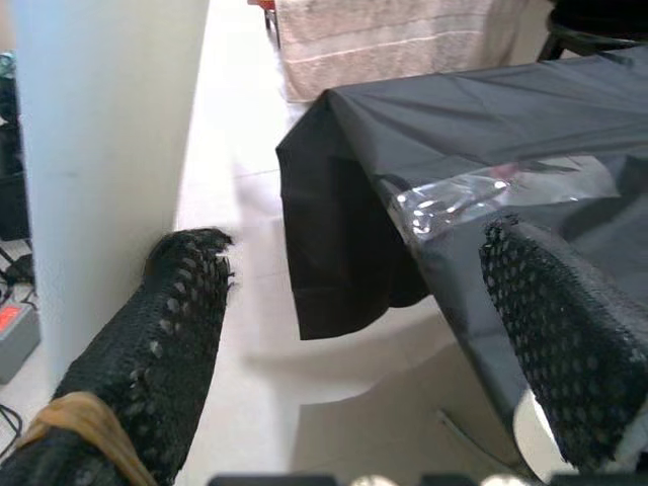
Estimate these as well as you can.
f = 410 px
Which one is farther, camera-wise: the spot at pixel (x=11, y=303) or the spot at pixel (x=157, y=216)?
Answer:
the spot at pixel (x=11, y=303)
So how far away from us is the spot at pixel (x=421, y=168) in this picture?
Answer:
~33.9 cm
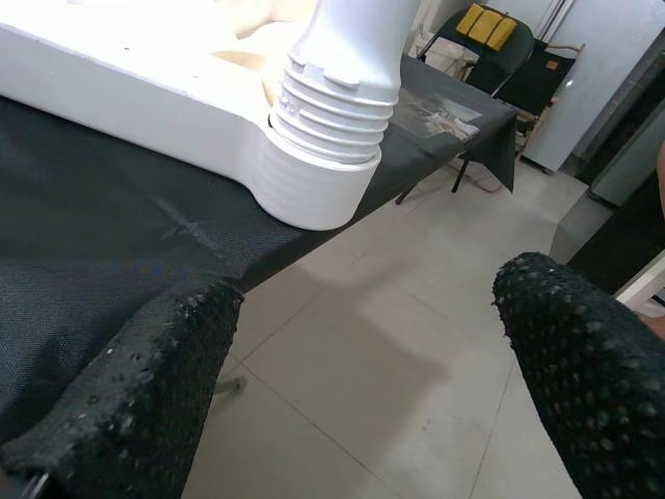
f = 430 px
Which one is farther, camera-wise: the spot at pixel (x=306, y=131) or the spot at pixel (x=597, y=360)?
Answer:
the spot at pixel (x=306, y=131)
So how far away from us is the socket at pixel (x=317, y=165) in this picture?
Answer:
~20.1 cm
